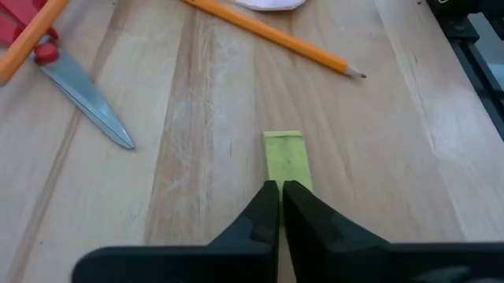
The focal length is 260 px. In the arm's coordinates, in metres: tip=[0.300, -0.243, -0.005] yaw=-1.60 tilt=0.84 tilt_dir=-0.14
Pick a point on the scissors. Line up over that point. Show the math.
Scissors: at (28, 16)
Going straight down, the gripper lands at: (276, 190)
Error right in the image ≈ -0.137 m
Error up in the image ≈ 0.094 m
Image right, in the arm's axes = (cos(yaw), sin(yaw)) = (cos(-1.60), sin(-1.60)) = (-0.029, -1.000)
Image up, in the arm's axes = (-sin(yaw), cos(yaw)) = (1.000, -0.029)
Move = error right * image right + error up * image up = -0.137 * (-0.029, -1.000) + 0.094 * (1.000, -0.029) = (0.098, 0.134) m
Target = tip + move = (0.300, -0.243) + (0.098, 0.134) = (0.398, -0.109) m
Length of the move = sqrt(0.098^2 + 0.134^2) = 0.166 m
Lined up before moving (within 0.02 m)? 0.166 >= 0.02, so no
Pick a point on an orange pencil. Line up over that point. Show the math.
Orange pencil: at (293, 43)
Going straight down, the gripper lands at: (276, 190)
Error right in the image ≈ 0.012 m
Error up in the image ≈ 0.085 m
Image right, in the arm's axes = (cos(yaw), sin(yaw)) = (cos(-1.60), sin(-1.60)) = (-0.029, -1.000)
Image up, in the arm's axes = (-sin(yaw), cos(yaw)) = (1.000, -0.029)
Move = error right * image right + error up * image up = 0.012 * (-0.029, -1.000) + 0.085 * (1.000, -0.029) = (0.085, -0.014) m
Target = tip + move = (0.300, -0.243) + (0.085, -0.014) = (0.385, -0.257) m
Length of the move = sqrt(0.085^2 + (-0.014)^2) = 0.086 m
Lined up before moving (within 0.02 m)? 0.086 >= 0.02, so no
